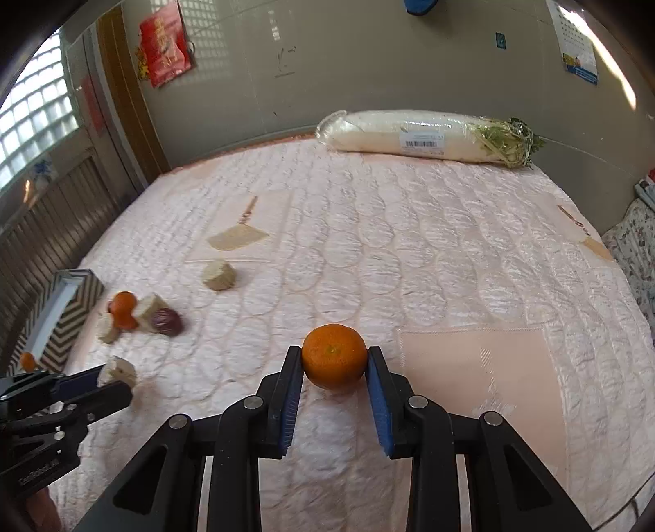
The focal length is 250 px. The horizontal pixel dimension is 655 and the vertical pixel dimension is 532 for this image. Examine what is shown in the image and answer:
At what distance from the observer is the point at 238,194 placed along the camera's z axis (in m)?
0.311

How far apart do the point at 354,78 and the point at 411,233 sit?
0.523m

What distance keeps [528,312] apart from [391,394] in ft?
0.405

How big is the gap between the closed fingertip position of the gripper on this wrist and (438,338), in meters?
0.064

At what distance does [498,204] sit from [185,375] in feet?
1.055

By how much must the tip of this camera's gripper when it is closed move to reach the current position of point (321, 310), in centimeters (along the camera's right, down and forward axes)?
(-0.6, -2.3, 3.5)

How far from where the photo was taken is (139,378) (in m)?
0.146

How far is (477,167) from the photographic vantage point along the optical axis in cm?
26.8

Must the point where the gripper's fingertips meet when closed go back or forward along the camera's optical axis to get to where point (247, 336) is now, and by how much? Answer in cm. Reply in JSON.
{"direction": "forward", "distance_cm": 3.0}

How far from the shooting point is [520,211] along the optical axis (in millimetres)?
198

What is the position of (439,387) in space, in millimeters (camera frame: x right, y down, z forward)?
(58, 51, 117)

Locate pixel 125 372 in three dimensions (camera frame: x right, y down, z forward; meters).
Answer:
(-0.138, 0.056, 0.123)

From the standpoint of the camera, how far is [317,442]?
11.0cm

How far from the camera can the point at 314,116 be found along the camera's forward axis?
21.04 inches

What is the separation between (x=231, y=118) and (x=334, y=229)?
0.600m

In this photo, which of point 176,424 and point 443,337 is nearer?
point 176,424

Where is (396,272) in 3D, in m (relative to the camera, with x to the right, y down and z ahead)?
(0.048, -0.012, 0.174)

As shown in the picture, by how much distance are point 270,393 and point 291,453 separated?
5.0cm

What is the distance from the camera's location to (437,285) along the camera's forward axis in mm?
162

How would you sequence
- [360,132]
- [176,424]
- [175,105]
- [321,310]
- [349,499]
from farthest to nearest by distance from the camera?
[175,105]
[360,132]
[321,310]
[349,499]
[176,424]

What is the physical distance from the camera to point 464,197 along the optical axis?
226 millimetres

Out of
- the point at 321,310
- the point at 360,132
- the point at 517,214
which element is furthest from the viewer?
the point at 360,132

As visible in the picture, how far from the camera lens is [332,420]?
0.117 m

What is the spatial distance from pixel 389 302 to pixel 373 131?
0.833 feet

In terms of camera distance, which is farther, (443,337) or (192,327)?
(192,327)

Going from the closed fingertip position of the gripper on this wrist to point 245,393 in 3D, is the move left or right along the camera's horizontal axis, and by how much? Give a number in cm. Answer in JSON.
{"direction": "left", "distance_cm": 5.0}

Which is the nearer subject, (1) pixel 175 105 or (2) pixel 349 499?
(2) pixel 349 499
